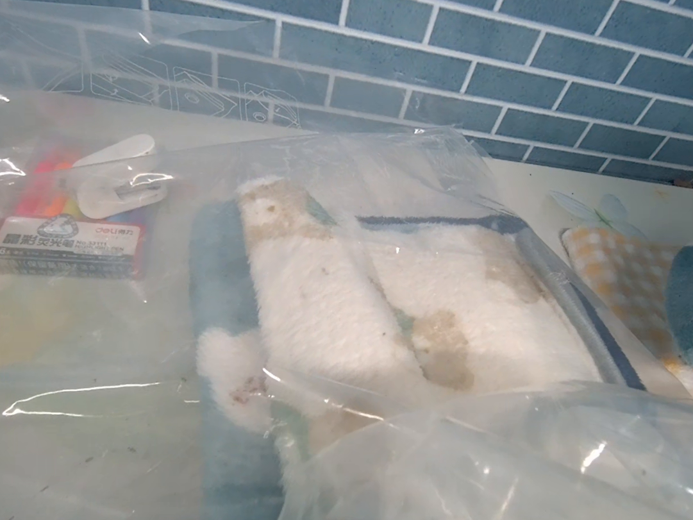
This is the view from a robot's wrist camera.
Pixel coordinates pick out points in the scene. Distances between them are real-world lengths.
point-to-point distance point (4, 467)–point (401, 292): 22.2 cm.
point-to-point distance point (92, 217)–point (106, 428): 15.0 cm.
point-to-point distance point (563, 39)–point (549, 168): 13.2 cm.
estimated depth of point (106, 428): 23.7 cm.
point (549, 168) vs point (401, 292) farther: Point (549, 168).
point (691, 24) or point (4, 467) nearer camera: Point (4, 467).
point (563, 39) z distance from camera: 47.2 cm.
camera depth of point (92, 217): 31.7 cm.
